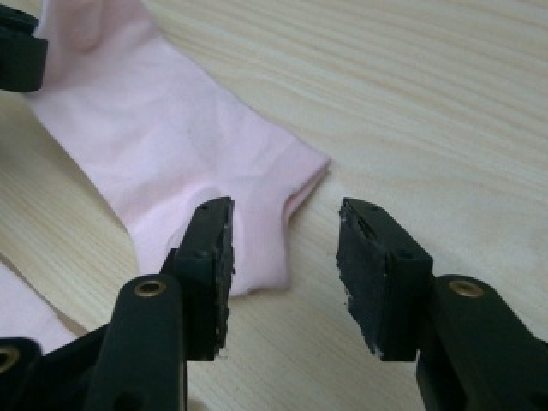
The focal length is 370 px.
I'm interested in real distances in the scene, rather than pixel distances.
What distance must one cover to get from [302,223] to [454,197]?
0.06 meters

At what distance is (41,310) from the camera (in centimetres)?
15.3

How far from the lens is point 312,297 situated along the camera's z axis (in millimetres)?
148

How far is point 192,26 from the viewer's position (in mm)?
208

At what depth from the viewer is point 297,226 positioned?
158 millimetres

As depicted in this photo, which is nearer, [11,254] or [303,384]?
[303,384]

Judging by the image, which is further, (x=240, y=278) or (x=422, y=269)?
(x=240, y=278)

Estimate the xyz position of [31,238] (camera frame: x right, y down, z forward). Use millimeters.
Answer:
(-116, 16, 171)

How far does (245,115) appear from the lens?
0.18 m

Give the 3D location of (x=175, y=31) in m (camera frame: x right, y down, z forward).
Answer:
(-0.056, -0.099, 0.208)

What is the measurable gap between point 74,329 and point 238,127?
4.45 inches

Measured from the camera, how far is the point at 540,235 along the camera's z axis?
5.77 inches

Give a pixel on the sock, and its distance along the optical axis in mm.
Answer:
[175, 129], 174 mm

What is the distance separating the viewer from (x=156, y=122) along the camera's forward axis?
6.90 inches

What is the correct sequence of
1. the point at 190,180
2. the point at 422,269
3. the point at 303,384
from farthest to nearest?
1. the point at 190,180
2. the point at 303,384
3. the point at 422,269

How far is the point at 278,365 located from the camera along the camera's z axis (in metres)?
0.14

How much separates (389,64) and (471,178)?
68 mm

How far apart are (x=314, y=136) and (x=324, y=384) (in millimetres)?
104
